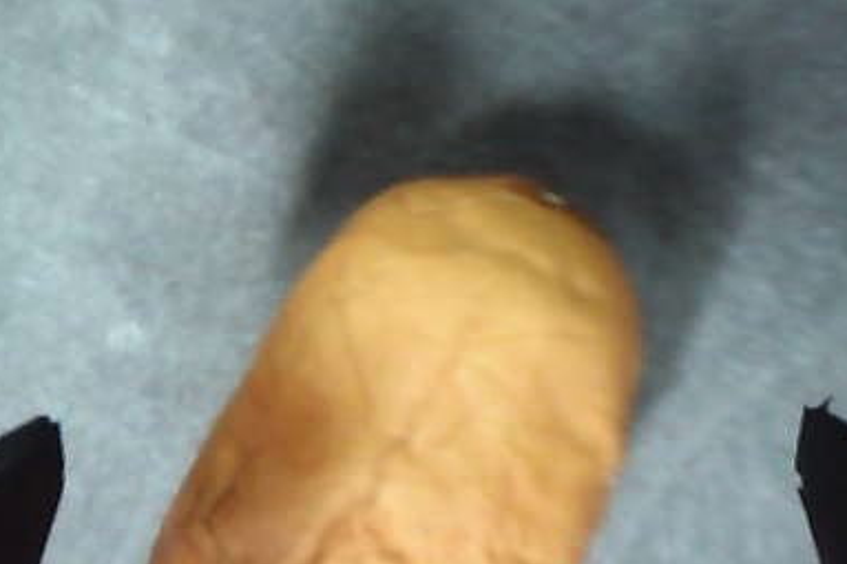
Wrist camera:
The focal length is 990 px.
fingertips to the potato near 399,465 (centimeters)	1.1
